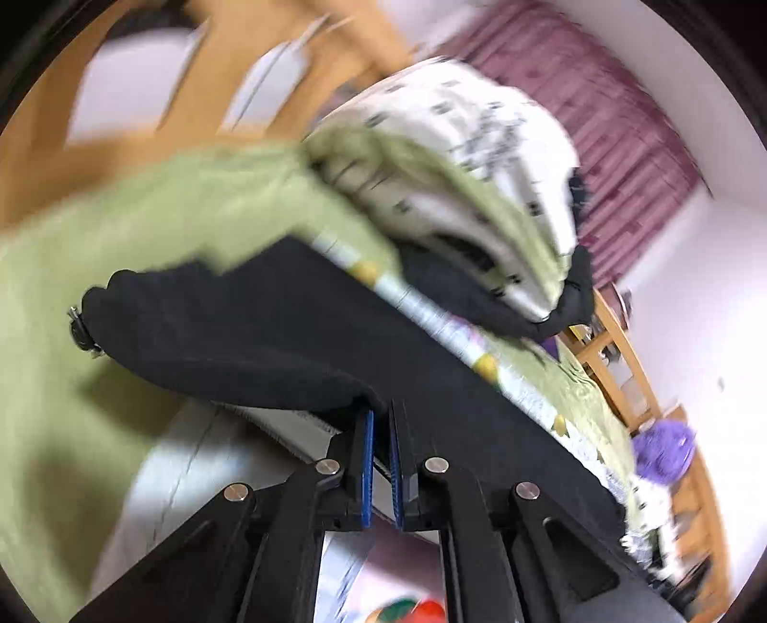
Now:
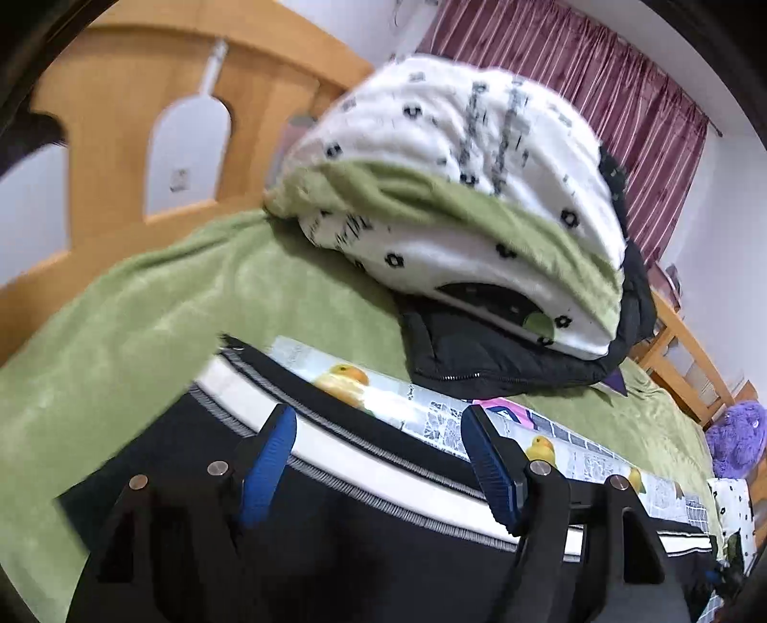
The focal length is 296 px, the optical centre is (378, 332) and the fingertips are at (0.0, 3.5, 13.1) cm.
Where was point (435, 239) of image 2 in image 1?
[433, 201]
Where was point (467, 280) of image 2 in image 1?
[449, 234]
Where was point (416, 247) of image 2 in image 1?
[418, 203]
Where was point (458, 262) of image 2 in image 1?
[445, 220]
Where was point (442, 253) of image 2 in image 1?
[436, 211]
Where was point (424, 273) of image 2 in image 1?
[418, 223]
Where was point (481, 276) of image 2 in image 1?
[460, 233]
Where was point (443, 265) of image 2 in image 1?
[434, 220]
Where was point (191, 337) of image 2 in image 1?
[249, 223]
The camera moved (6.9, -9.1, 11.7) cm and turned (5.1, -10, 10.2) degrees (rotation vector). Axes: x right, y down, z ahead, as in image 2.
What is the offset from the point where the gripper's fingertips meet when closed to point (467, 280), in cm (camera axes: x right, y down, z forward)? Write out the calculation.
In image 1: (449, 234)
Lens distortion: too large to triangulate
Depth ~ 35.3 cm
Right of the camera ~ 11.1 cm
Down from the camera ~ -6.6 cm
From the fingertips = (right, down, depth) - fingertips = (11.1, -6.6, 35.3) - (0.0, 3.5, 13.1) = (11.1, -10.1, 22.2) cm
Between the fingers? no
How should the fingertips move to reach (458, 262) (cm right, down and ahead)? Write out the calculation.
In image 1: (445, 220)
Lens distortion: too large to triangulate
Depth ~ 34.4 cm
Right of the camera ~ 9.7 cm
Down from the camera ~ -8.6 cm
From the fingertips = (right, down, depth) - fingertips = (9.7, -8.6, 34.4) - (0.0, 3.5, 13.1) = (9.7, -12.1, 21.3) cm
Between the fingers? no
